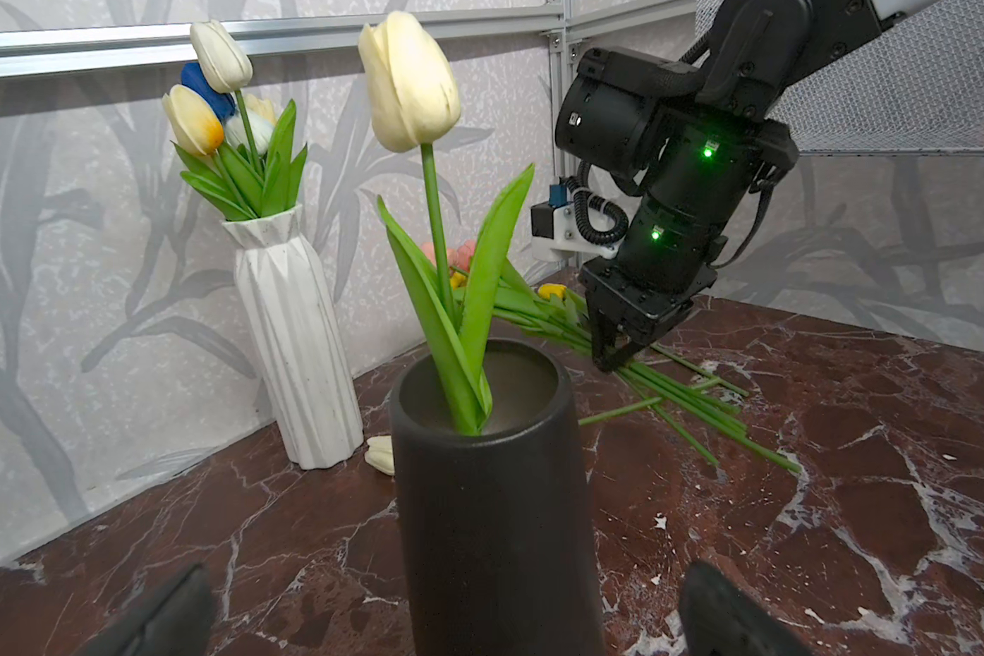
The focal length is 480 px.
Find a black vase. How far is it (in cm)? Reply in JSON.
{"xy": [495, 520], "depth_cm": 15.9}
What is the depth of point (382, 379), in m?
0.623
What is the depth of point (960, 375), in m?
0.464
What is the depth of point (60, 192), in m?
0.442
